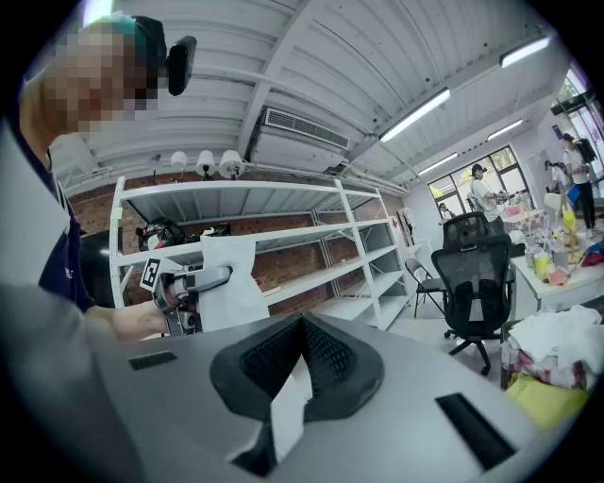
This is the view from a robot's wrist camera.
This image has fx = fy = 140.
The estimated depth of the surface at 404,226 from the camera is 3.6 m.
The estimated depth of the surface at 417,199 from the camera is 4.2 m.
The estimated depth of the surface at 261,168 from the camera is 1.7 m.
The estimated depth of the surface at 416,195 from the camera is 4.2 m.
